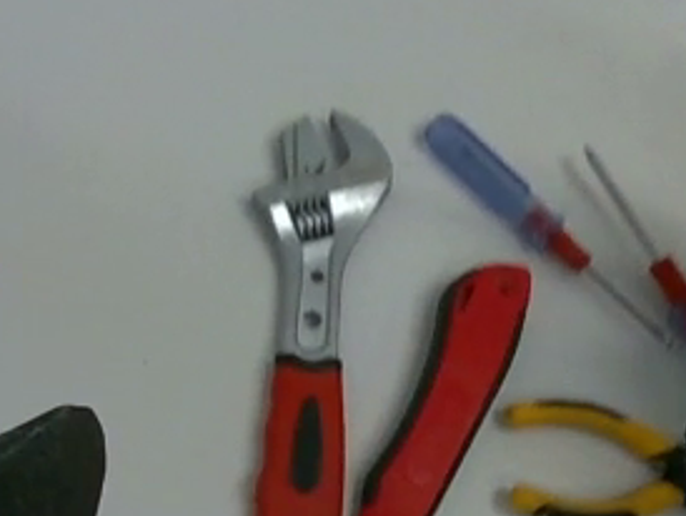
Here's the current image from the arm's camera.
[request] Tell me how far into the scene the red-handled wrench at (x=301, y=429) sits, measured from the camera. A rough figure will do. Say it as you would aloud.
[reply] four hundred two millimetres
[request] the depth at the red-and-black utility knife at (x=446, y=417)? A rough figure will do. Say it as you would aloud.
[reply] four hundred ten millimetres
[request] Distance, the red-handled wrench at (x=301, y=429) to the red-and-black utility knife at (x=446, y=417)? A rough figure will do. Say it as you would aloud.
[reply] sixty-one millimetres
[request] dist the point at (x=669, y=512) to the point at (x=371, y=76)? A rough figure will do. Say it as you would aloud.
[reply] two hundred fifty-five millimetres
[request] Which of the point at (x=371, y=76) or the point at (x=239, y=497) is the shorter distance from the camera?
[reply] the point at (x=239, y=497)
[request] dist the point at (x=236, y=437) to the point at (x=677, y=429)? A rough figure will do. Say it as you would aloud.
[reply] two hundred six millimetres
